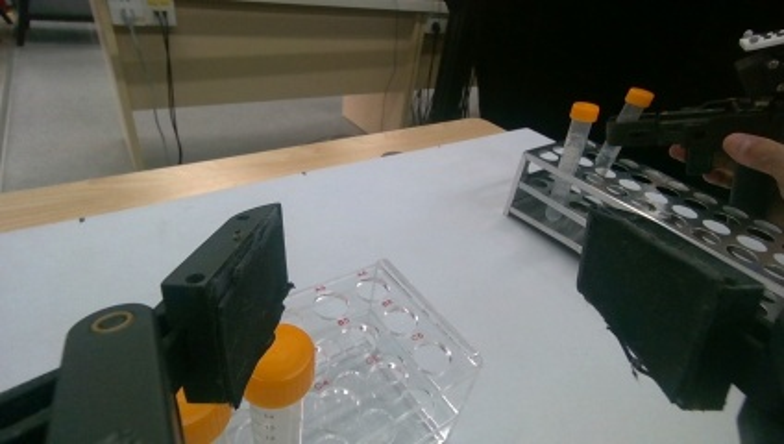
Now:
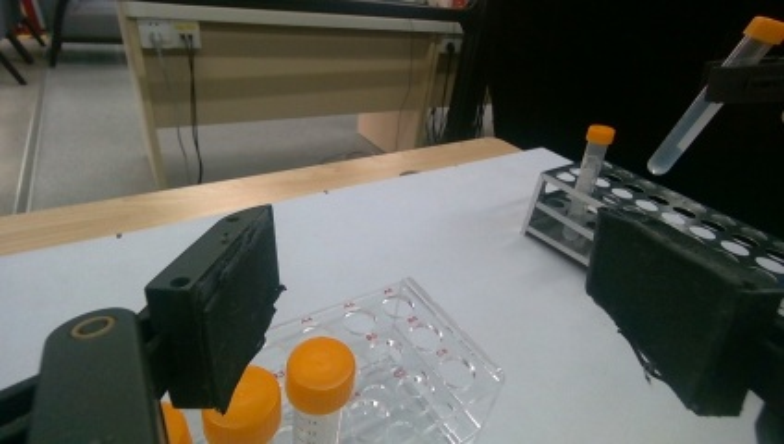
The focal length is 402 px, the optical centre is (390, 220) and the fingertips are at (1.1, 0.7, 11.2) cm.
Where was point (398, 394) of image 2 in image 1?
[373, 381]
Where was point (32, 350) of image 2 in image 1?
out of view
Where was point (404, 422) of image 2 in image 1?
[378, 409]
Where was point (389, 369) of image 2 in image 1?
[362, 355]
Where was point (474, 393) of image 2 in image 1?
[451, 378]
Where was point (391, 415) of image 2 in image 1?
[361, 404]
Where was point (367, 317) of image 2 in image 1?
[339, 301]
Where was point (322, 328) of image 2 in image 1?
[292, 313]
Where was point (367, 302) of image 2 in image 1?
[340, 286]
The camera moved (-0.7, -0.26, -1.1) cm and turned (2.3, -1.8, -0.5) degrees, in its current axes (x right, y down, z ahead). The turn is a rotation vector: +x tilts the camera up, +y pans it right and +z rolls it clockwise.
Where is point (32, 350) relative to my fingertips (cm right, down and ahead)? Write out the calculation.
Same point in image 1: out of view, so can't triangulate
Depth: about 24.0 cm
Right of the camera: about -21.6 cm
Down from the camera: about 7.8 cm
From the fingertips = (right, down, depth) - fingertips = (-21.6, 7.8, 24.0) - (1.1, 0.7, 11.2) = (-22.7, 7.1, 12.8) cm
Between the fingers? no
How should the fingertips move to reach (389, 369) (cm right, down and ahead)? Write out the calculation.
Same point in image 1: (362, 355)
Lens distortion: small
With the camera's turn undone = (362, 355) rotated by (-2.3, 1.8, 0.5) degrees = (373, 373)
Disparity in x = 373 - 389 = -16 px
Pixels from centre = 373 - 390 = -17 px
Depth = (focal length * move right - pixels from centre * move ahead) / disparity = (402 * (-0.7) - (-17) * (-1.1)) / (-16) = (-281.4 - 18.7) / (-16) = -300.1 / (-16) = 18.8 cm
Right of the camera = (x - centre x) * depth / focal length = (389 - 390) * 18.8 / 402 = 0.0 cm
Down from the camera = (y - centre y) * depth / focal length = (369 - 220) * 18.8 / 402 = 7.0 cm
From the fingertips = (right, down, depth) - fingertips = (0.0, 7.0, 18.8) - (1.1, 0.7, 11.2) = (-1.1, 6.3, 7.6) cm
Between the fingers? no
